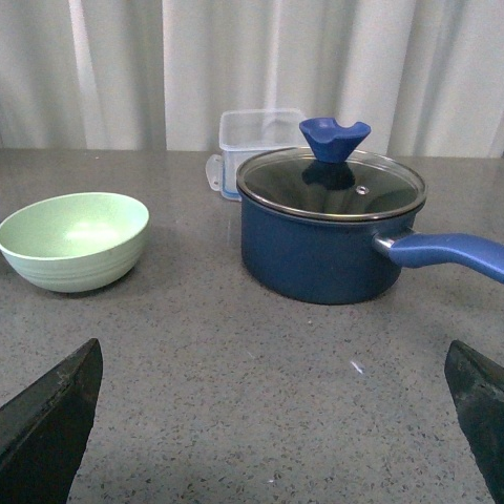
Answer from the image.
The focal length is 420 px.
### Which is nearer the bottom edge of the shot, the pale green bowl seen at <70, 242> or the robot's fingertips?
the robot's fingertips

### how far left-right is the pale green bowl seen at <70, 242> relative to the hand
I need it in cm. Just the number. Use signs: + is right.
-17.4

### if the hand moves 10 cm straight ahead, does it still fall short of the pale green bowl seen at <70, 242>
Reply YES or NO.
YES

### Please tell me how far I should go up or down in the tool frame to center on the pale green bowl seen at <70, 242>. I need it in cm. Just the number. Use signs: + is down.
13.2

